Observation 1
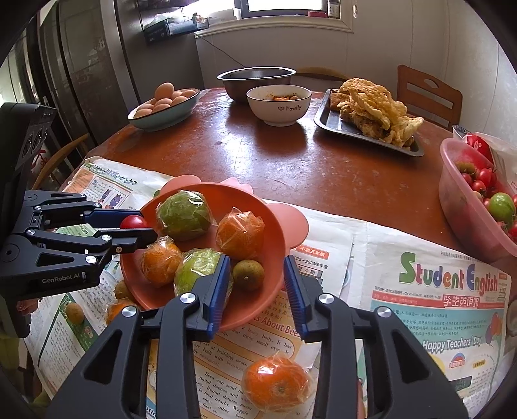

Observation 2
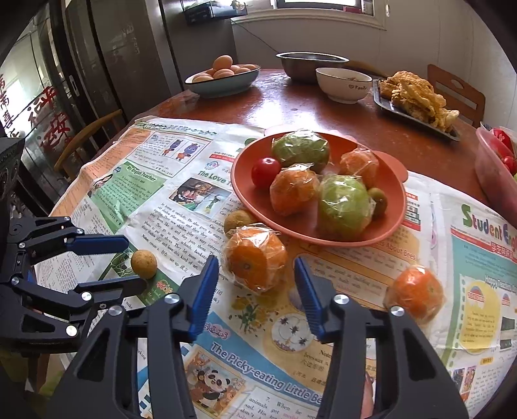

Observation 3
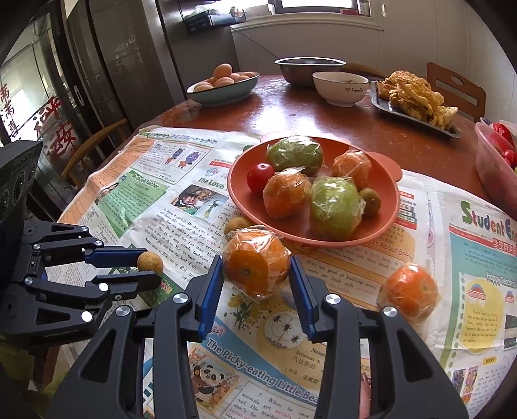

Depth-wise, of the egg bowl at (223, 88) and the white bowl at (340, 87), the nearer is the white bowl.
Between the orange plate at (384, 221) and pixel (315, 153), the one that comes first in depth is the orange plate at (384, 221).
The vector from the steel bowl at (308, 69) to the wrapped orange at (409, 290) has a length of 45.6 cm.
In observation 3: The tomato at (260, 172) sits 17.4 cm from the camera.
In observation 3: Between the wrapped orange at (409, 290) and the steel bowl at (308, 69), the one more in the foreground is the wrapped orange.
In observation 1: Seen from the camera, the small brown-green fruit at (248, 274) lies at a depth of 13.5 cm.
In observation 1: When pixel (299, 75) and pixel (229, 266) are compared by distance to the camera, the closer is pixel (229, 266).
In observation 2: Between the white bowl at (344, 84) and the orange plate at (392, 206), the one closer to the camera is the orange plate.
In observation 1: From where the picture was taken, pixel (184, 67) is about 83.3 cm away.
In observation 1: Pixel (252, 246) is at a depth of 14.5 cm.
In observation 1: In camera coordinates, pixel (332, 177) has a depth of 23.0 cm.
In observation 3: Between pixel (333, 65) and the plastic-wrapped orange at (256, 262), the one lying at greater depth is pixel (333, 65).
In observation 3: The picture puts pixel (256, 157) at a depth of 20.5 cm.
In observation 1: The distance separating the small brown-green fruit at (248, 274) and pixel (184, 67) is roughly 117.4 cm.
